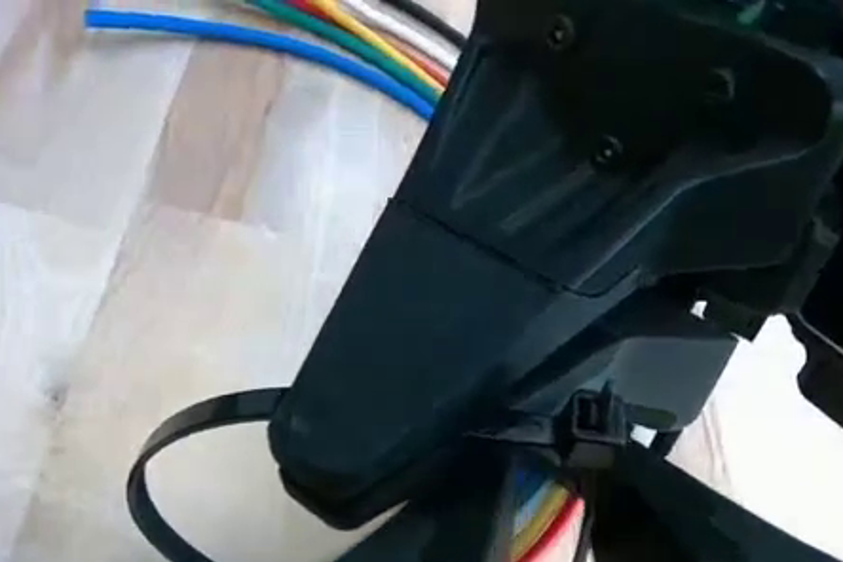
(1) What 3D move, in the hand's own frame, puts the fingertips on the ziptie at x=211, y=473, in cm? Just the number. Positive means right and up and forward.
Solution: (-8, -3, 3)
